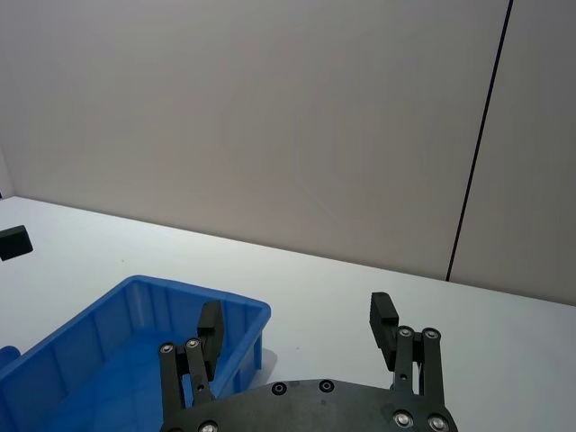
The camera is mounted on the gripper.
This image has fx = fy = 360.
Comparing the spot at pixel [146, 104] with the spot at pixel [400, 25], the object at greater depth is the spot at pixel [146, 104].
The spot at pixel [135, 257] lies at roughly 60 cm from the camera.
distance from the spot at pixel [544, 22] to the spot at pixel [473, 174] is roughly 19 cm
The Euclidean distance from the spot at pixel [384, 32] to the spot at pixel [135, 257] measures 51 cm.
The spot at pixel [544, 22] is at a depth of 40 cm.
